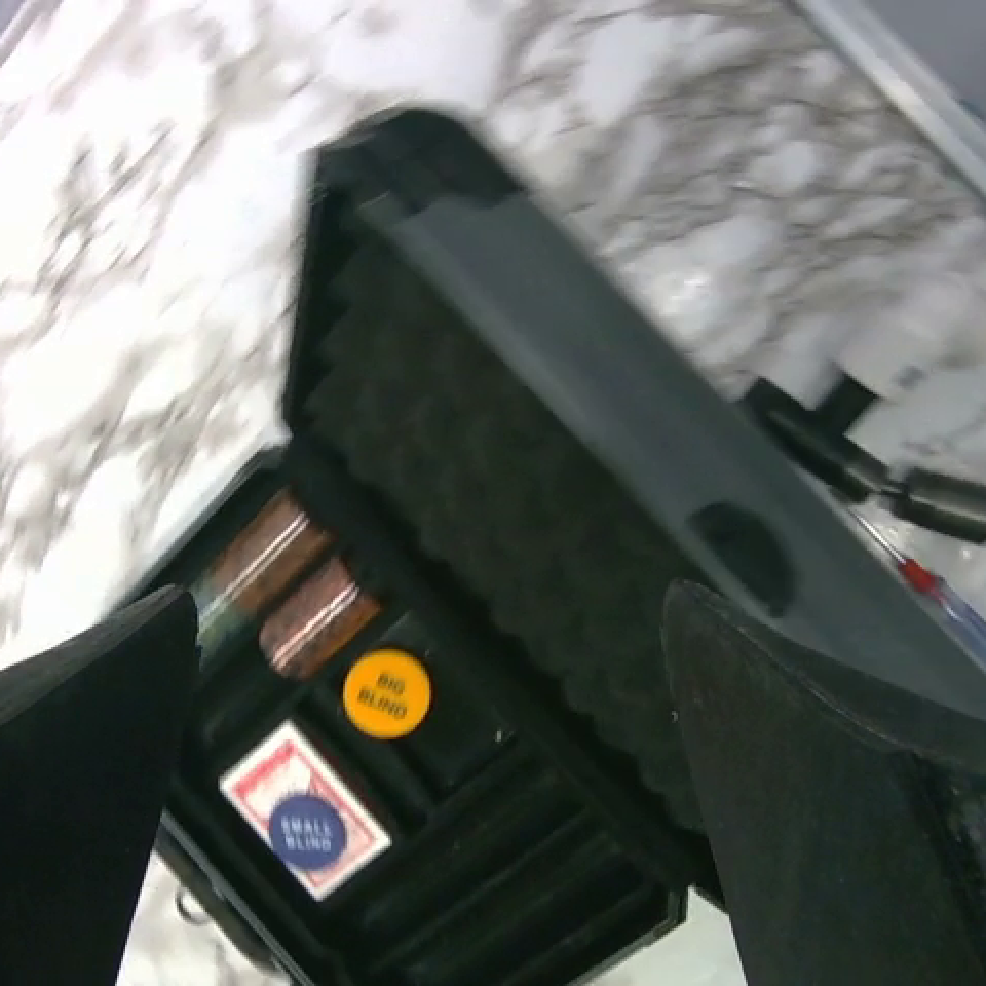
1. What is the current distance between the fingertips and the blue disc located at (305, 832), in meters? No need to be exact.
Estimated at 0.37 meters.
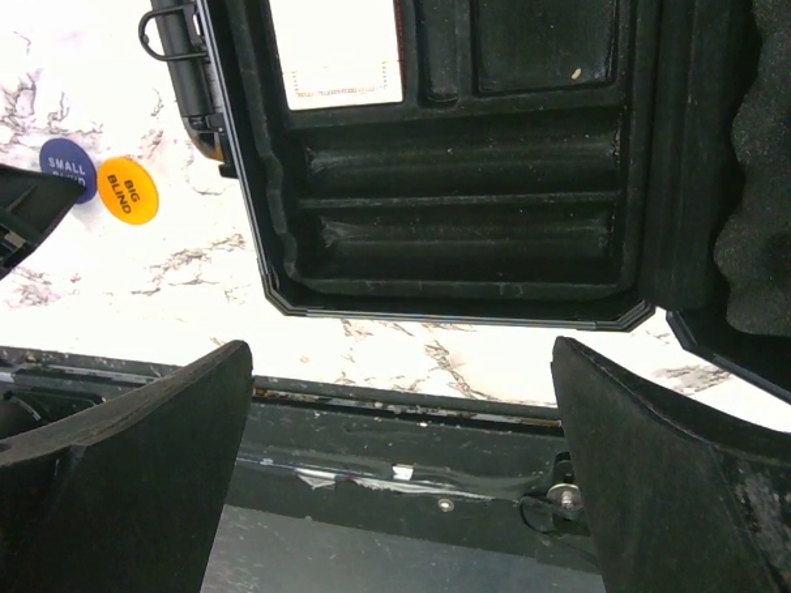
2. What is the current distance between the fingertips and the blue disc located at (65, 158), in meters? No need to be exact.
Estimated at 0.35 meters.
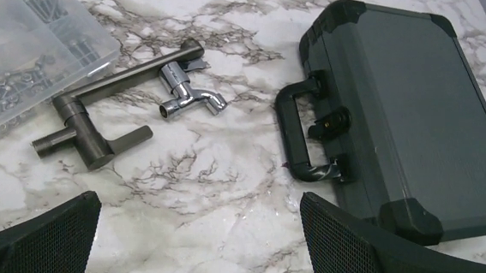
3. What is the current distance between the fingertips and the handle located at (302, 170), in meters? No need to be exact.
Estimated at 0.29 meters.
